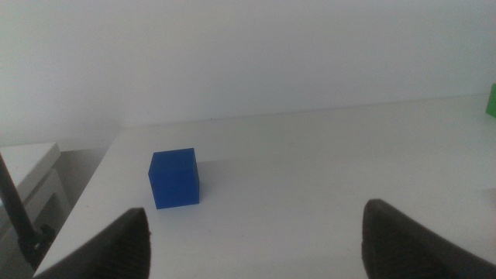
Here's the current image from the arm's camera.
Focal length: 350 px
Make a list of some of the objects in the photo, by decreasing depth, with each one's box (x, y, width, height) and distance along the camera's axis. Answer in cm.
white drawer cabinet: [0, 143, 71, 127]; 57.7 cm
black pole: [0, 154, 55, 116]; 47.0 cm
blue cube: [148, 148, 51, 61]; 40.1 cm

